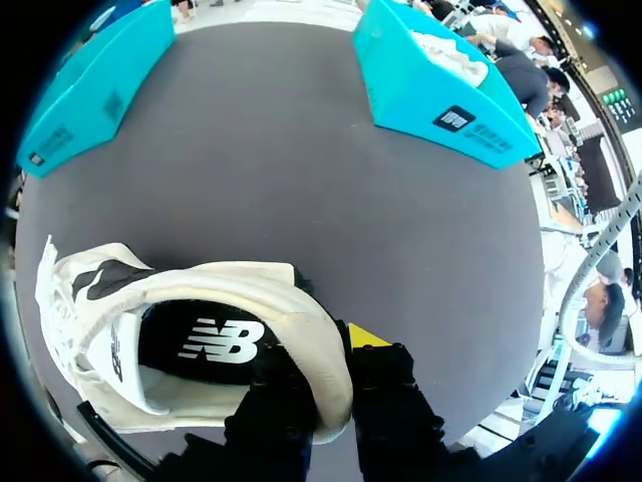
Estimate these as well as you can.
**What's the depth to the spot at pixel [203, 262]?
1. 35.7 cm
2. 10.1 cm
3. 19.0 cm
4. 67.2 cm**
3.

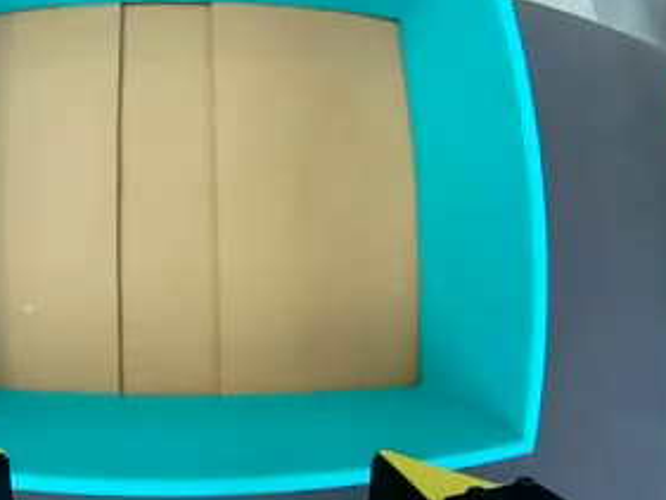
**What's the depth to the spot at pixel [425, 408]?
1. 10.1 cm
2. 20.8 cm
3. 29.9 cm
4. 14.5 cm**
3.

